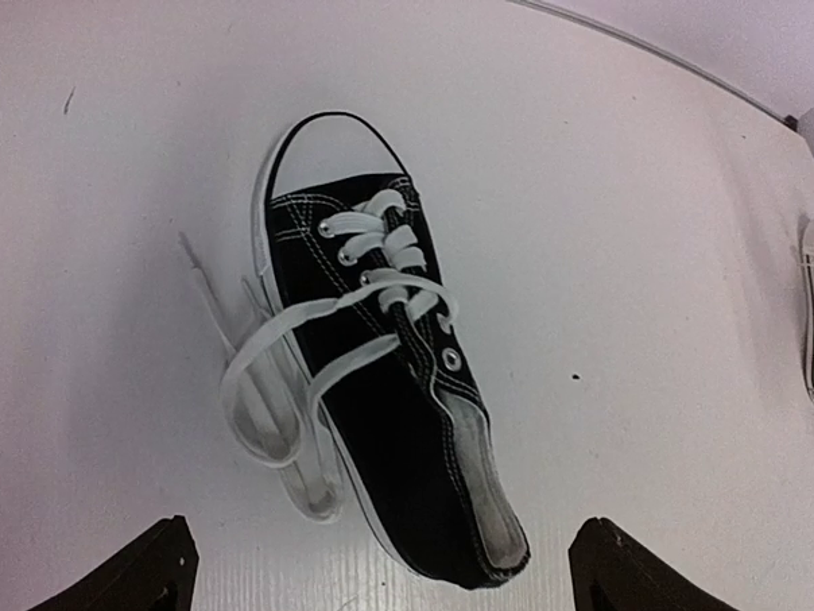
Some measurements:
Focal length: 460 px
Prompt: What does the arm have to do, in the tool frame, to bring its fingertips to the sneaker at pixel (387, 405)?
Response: left by 1 mm; down by 32 mm; forward by 98 mm

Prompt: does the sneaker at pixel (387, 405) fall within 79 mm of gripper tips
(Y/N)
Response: N

